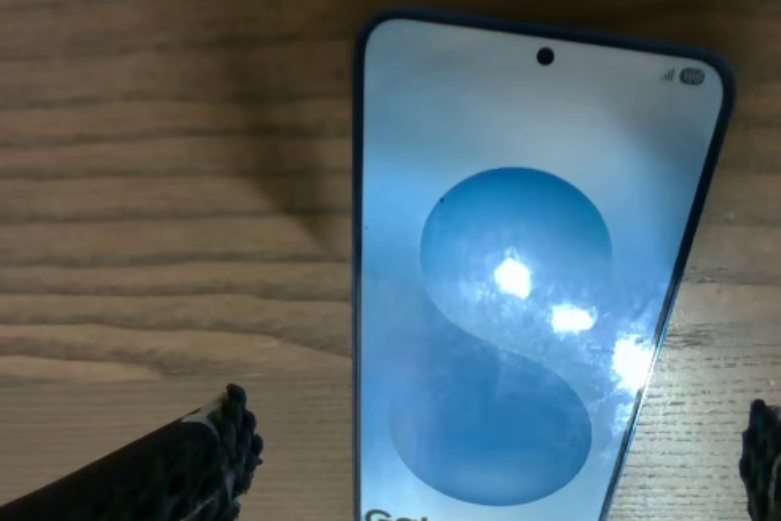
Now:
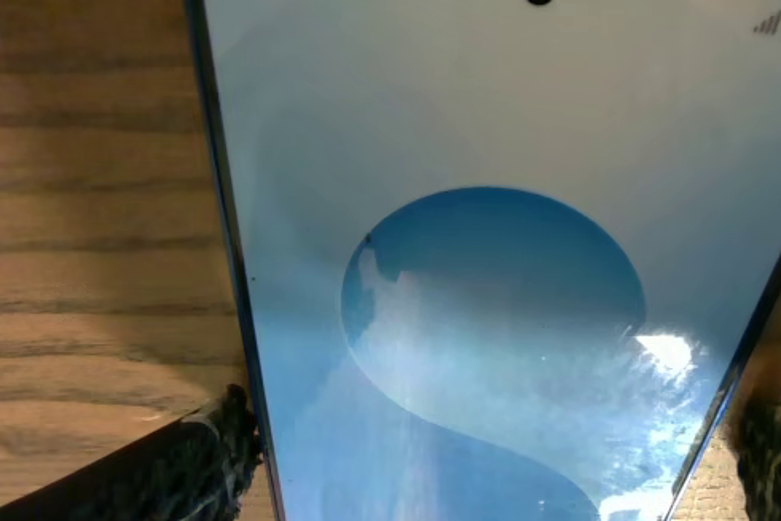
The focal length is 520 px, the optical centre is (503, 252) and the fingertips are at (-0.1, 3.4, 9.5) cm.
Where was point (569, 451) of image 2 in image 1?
[565, 358]
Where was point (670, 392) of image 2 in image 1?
[631, 310]
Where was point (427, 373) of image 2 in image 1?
[471, 296]
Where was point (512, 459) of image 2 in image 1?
[526, 365]
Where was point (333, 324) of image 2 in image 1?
[413, 261]
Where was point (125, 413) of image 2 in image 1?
[252, 341]
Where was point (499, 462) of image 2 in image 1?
[519, 369]
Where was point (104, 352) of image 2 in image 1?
[247, 292]
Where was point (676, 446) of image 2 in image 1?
[638, 353]
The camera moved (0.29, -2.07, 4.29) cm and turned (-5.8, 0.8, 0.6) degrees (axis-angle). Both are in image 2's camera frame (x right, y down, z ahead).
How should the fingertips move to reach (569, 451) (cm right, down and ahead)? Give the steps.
In image 1: (565, 358)
Lens distortion: small
Without the rotation = (565, 358) rotated by (5.8, -0.8, -0.6) degrees = (558, 303)
Disparity in y = 303 − 451 = -148 px
Pixels from centre = 303 − 252 = 51 px
Depth = (focal length × move down − pixels from centre × move ahead) ÷ disparity = (520 × (-2.07) − 51 × 4.29) ÷ (-148) = (-1076.4 − 218.79) ÷ (-148) = -1295.19 ÷ (-148) = 8.8 cm
Right of the camera = (x − centre x) × depth ÷ focal length = (569 − 503) × 8.8 ÷ 520 = 1.1 cm
Down from the camera = (y − centre y) × depth ÷ focal length = (451 − 252) × 8.8 ÷ 520 = 3.4 cm
From the fingertips = (right, down, depth) − fingertips = (1.1, 3.4, 8.8) − (-0.1, 3.4, 9.5) = (1.2, 0.0, -0.7) cm
Between the fingers? yes
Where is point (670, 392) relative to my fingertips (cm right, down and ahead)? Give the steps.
In image 1: (631, 310)
Lens distortion: small
Without the rotation = (631, 310) rotated by (5.8, -0.8, -0.6) degrees = (623, 256)
Disparity in y = 256 − 392 = -136 px
Pixels from centre = 256 − 252 = 4 px
Depth = (focal length × move down − pixels from centre × move ahead) ÷ disparity = (520 × (-2.07) − 4 × 4.29) ÷ (-136) = (-1076.4 − 17.16) ÷ (-136) = -1093.56 ÷ (-136) = 8.0 cm
Right of the camera = (x − centre x) × depth ÷ focal length = (670 − 503) × 8.0 ÷ 520 = 2.6 cm
Down from the camera = (y − centre y) × depth ÷ focal length = (392 − 252) × 8.0 ÷ 520 = 2.2 cm
From the fingertips = (right, down, depth) − fingertips = (2.6, 2.2, 8.0) − (-0.1, 3.4, 9.5) = (2.7, -1.2, -1.5) cm
Between the fingers? maybe
